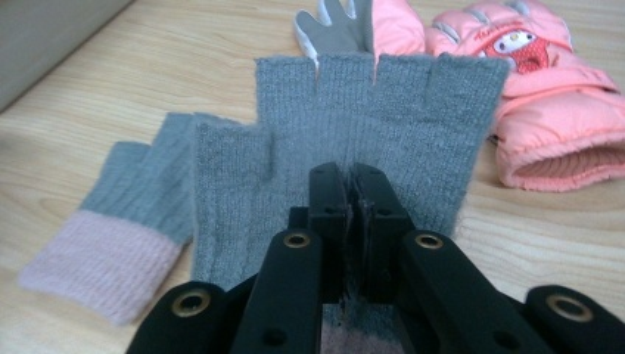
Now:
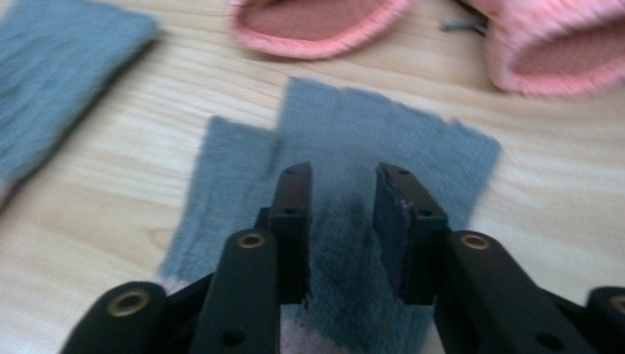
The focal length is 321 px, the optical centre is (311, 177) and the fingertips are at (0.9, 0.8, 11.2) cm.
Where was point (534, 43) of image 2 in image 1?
[524, 164]
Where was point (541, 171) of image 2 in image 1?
[541, 248]
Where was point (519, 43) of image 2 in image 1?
[517, 164]
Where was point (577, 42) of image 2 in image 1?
[560, 159]
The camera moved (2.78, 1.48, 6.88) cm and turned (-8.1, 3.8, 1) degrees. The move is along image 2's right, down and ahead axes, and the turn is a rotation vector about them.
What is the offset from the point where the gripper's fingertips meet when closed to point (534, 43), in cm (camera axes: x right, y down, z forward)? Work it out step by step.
In image 1: (524, 164)
Lens distortion: small
With the camera's turn undone = (524, 164) rotated by (8.1, -3.8, -1) degrees = (497, 116)
Shift in y = 116 - 43 = 73 px
Pixels from centre = 116 - 177 = -61 px
Depth = (focal length * move down - pixels from centre * move ahead) / shift = (321 * 1.48 - (-61) * 6.88) / 73 = (475.08 - (-419.68)) / 73 = 894.76 / 73 = 12.3 cm
Right of the camera ≈ 8.7 cm
Down from the camera ≈ -5.2 cm
Offset = (right, down, depth) - fingertips = (8.7, -5.2, 12.3) - (0.9, 0.8, 11.2) = (7.8, -6.0, 1.1) cm
If I closed now, would that point be between the fingertips? no
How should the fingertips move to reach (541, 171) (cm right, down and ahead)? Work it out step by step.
In image 1: (541, 248)
Lens distortion: small
With the camera's turn undone = (541, 248) rotated by (8.1, -3.8, -1) degrees = (507, 196)
Shift in x = 507 - 541 = -34 px
Pixels from centre = 507 - 311 = 196 px
Depth = (focal length * move right - pixels from centre * move ahead) / shift = (321 * 2.78 - 196 * 6.88) / (-34) = (892.38 - 1348.48) / (-34) = -456.1 / (-34) = 13.4 cm
Right of the camera = (x - centre x) * depth / focal length = (541 - 311) * 13.4 / 321 = 9.6 cm
Down from the camera = (y - centre y) * depth / focal length = (171 - 177) * 13.4 / 321 = -0.3 cm
Offset = (right, down, depth) - fingertips = (9.6, -0.3, 13.4) - (0.9, 0.8, 11.2) = (8.7, -1.1, 2.2) cm
If I closed now, would that point be between the fingertips? no
